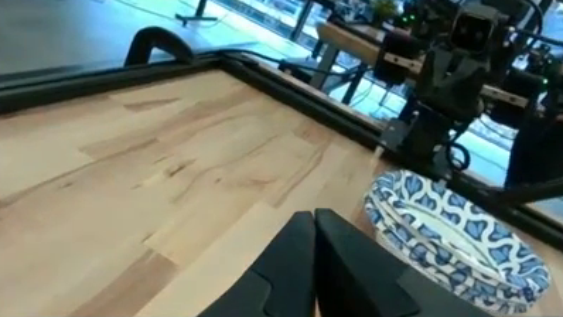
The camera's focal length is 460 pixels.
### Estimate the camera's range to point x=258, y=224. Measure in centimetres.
About 42.3 cm

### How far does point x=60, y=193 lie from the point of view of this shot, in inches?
About 13.6 in

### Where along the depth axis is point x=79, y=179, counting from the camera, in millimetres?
About 370 mm

